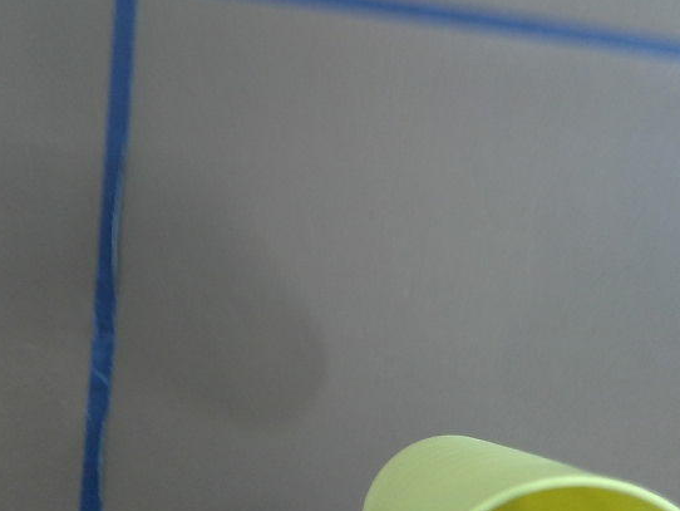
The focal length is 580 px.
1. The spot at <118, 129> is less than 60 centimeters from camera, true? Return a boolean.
true
